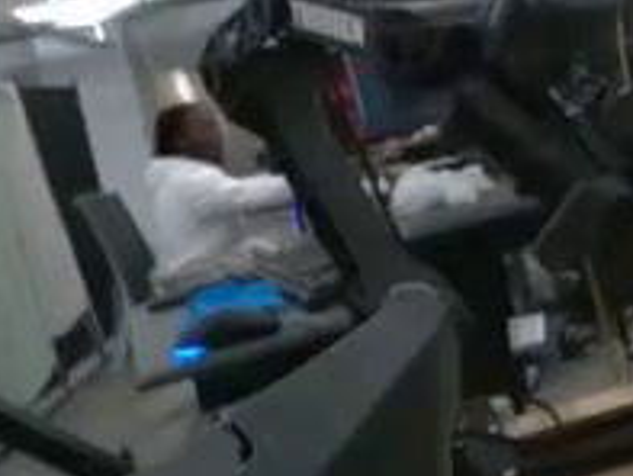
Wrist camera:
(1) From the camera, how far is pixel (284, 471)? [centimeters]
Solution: Approximately 7 centimeters.
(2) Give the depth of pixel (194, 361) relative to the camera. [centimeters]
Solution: I'd estimate 124 centimeters.
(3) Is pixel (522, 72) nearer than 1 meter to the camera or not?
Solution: Yes.
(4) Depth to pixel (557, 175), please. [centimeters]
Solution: Maybe 57 centimeters.
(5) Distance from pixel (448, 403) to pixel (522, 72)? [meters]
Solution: About 0.51 meters apart.
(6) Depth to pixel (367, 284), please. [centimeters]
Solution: Its depth is about 76 centimeters.
